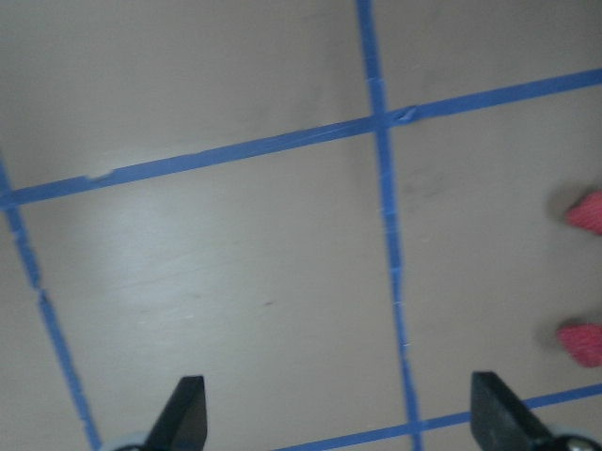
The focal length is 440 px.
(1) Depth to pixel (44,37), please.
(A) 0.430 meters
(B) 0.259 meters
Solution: B
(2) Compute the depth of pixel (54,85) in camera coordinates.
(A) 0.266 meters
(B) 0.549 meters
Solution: A
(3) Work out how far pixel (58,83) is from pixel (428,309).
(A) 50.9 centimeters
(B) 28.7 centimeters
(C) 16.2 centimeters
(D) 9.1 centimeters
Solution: B
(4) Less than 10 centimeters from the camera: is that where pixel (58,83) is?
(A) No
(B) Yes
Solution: A
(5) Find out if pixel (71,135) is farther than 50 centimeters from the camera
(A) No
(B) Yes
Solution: A
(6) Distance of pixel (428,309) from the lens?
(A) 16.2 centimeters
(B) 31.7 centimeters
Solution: B
